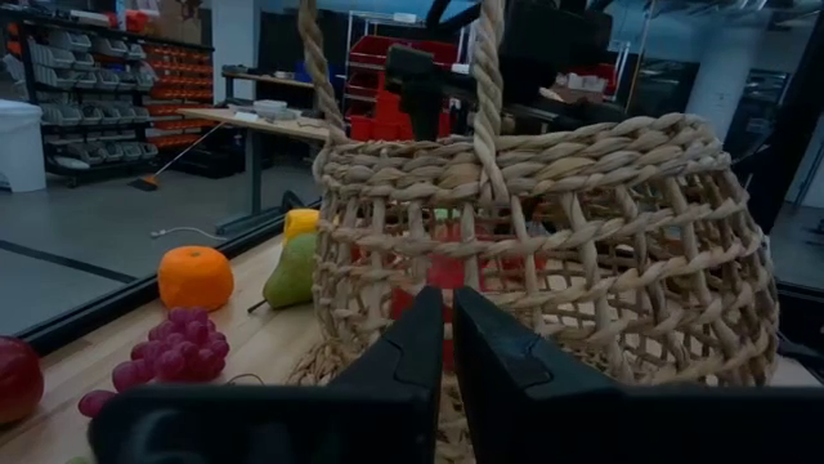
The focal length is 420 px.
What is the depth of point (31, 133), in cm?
289.5
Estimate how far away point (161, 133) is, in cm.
351.0
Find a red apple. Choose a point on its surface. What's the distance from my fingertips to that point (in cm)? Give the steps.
Where the fingertips would meet: pixel (454, 308), depth ≈ 11.0 cm
Red apple: pixel (21, 375), depth ≈ 28.2 cm
Forward = object depth - fingertip depth = 28.2 - 11.0 = 17.2 cm
Right of the fingertips ≈ -27.9 cm
Down from the fingertips ≈ 7.6 cm
Straight-line distance = √(forward² + right² + down²) = √(17.2² + (-27.9)² + 7.6²) = 33.6 cm
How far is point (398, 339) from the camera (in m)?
0.074
